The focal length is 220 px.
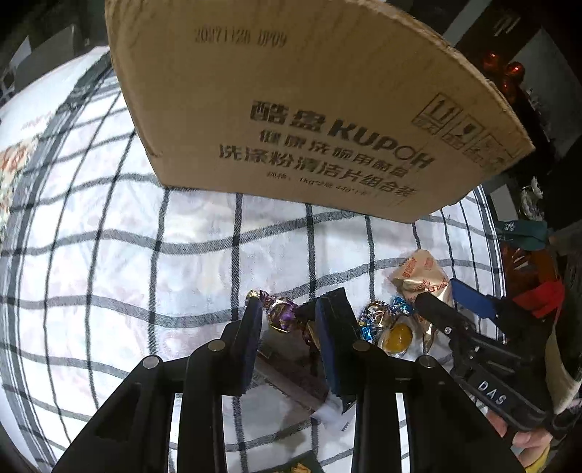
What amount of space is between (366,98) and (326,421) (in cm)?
19.3

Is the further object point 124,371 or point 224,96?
point 124,371

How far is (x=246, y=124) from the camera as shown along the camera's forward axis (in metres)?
0.095

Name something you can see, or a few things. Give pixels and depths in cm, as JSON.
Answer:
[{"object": "yellow candy", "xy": [398, 337], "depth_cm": 15.4}, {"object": "brown cardboard box", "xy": [309, 109], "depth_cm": 8.4}, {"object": "brown flat snack pack", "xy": [291, 370], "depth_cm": 13.1}, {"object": "blue-wrapped candy", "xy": [378, 316], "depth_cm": 15.3}, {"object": "purple-wrapped candy", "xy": [279, 313], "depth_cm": 13.5}, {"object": "checked tablecloth", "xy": [145, 236], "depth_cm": 14.4}]

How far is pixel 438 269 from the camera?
152mm

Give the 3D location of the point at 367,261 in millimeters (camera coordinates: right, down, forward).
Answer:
(67, 12, 180)

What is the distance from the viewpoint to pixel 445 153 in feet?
0.310

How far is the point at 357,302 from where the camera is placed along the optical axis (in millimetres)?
168

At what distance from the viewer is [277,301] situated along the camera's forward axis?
143 millimetres

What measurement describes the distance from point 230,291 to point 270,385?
0.073 meters

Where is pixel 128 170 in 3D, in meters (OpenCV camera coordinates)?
(-0.142, -0.069, 0.153)

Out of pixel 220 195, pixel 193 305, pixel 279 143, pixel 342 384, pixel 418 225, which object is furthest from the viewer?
pixel 418 225

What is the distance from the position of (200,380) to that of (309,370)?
0.363 ft

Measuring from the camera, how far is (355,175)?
0.132 metres

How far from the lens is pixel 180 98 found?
0.075 meters

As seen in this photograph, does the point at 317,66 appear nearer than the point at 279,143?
Yes

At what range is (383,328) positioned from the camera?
15.2 cm

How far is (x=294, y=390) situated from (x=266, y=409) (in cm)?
3.0
